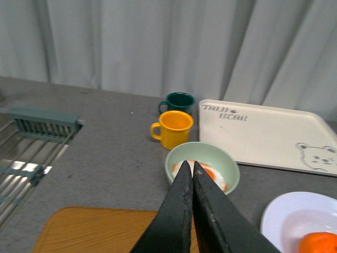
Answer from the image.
### Which is nearer to us in this shot, the spot at (199, 155) or the spot at (201, 54)?
spot at (199, 155)

### Can you see whether the green bowl near (221, 160) or the spot at (254, 121) is farther from the camera?
spot at (254, 121)

### Who is nearer to the camera, the spot at (70, 66) or the spot at (209, 36)?
spot at (209, 36)

### Find which of the spot at (48, 96) and the spot at (168, 206) lies farther from the camera.
spot at (48, 96)

### need distance the spot at (48, 96) to the green bowl near (221, 160)
Answer in inches.
22.1

### Kindly provide the distance between the spot at (70, 66) and the spot at (254, 121). Answer in inches.
23.5

